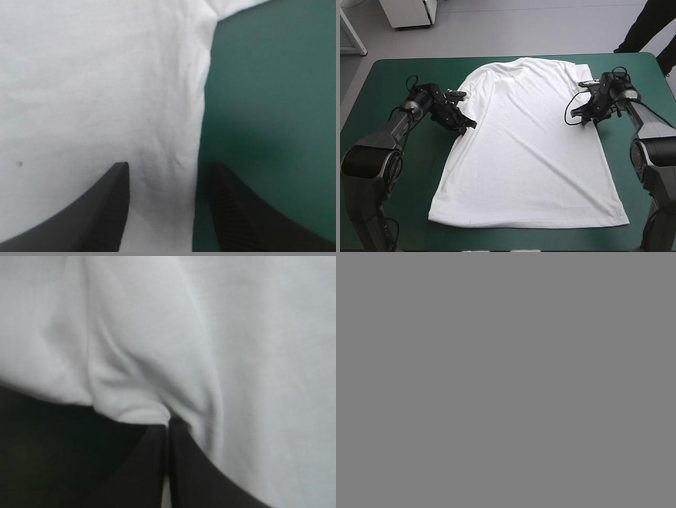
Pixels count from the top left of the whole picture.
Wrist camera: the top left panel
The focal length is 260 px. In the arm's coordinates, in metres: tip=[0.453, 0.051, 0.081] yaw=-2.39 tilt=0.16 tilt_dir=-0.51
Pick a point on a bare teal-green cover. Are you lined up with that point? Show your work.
Bare teal-green cover: pixel (273, 105)
Spot straight below the gripper: (170, 181)
Gap right in the picture ≈ 0.043 m
Gap up in the picture ≈ 0.038 m
Picture right, in the arm's axes = (cos(yaw), sin(yaw)) = (cos(-2.39), sin(-2.39)) = (-0.731, -0.683)
Picture up, in the arm's axes = (-sin(yaw), cos(yaw)) = (0.683, -0.731)
Move = gap right × picture right + gap up × picture up = 0.043 × (-0.731, -0.683) + 0.038 × (0.683, -0.731) = (-0.005, -0.057) m
New position = tip + move = (0.453, 0.051) + (-0.005, -0.057) = (0.448, -0.006) m
Length of the move = √((-0.005)² + (-0.057)²) = 0.057 m
Lined up (within 0.02 m)? 0.057 ≥ 0.02, so no
